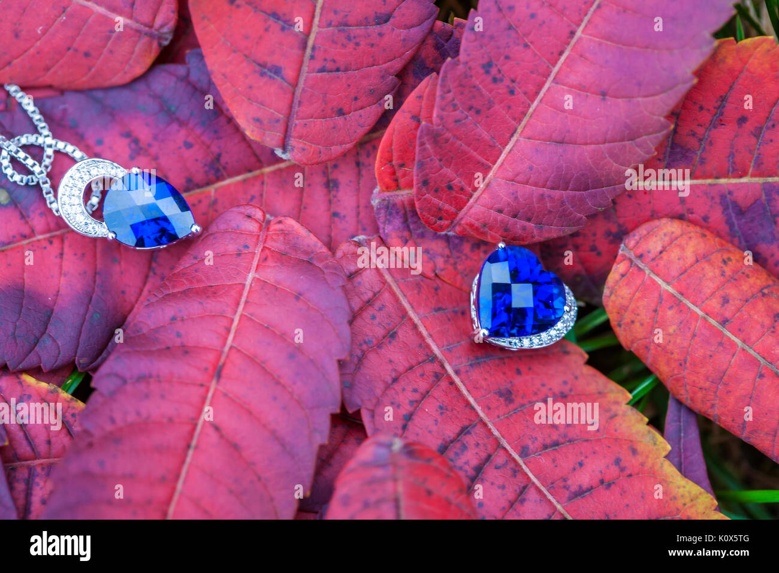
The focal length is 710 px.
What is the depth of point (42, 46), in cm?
10.6
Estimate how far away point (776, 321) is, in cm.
10.2
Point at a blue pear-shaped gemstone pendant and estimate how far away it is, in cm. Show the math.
Position in the image: (125, 205)
Endpoints: (60, 186), (199, 227)
Span in the image = sqrt((199 - 60)^2 + (227 - 186)^2) = 145 px
Physical span ≈ 2.1 cm
Depth = focal length * physical span / span in the image = 710 * 2.1 / 145 = 10.3 cm
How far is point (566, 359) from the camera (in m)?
0.11
